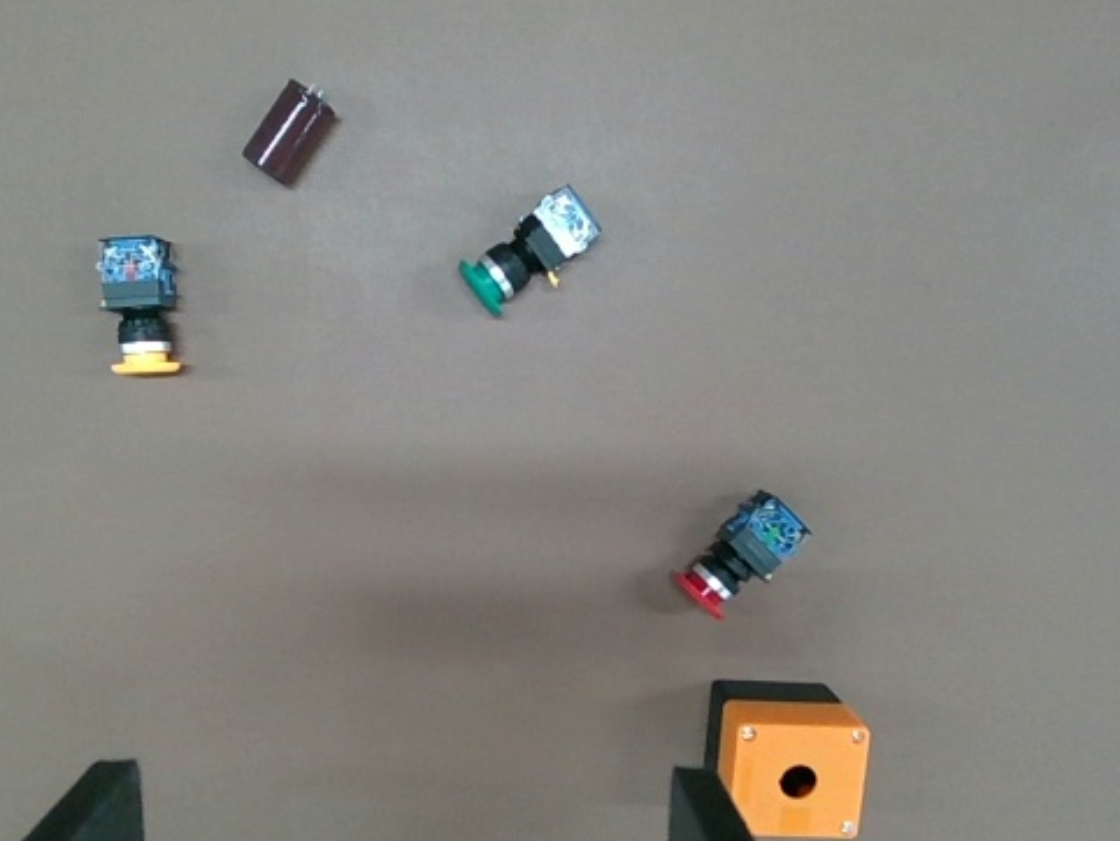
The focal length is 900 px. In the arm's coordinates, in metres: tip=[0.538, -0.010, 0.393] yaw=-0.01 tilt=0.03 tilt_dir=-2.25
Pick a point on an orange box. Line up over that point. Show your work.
Orange box: at (788, 751)
Spot straight below the gripper: (461, 466)
Offset right in the image ~ 0.192 m
Offset up in the image ~ -0.164 m
Image right, in the arm's axes = (cos(yaw), sin(yaw)) = (cos(-0.01), sin(-0.01)) = (1.000, -0.010)
Image up, in the arm's axes = (-sin(yaw), cos(yaw)) = (0.010, 1.000)
Move = offset right * image right + offset up * image up = 0.192 * (1.000, -0.010) + (-0.164) * (0.010, 1.000) = (0.190, -0.166) m
Goal = tip + move = (0.538, -0.010) + (0.190, -0.166) = (0.728, -0.176) m
Length of the move = sqrt(0.190**2 + (-0.166)**2) = 0.252 m
Already lined up (within 0.02 m)? 0.252 >= 0.02, so no
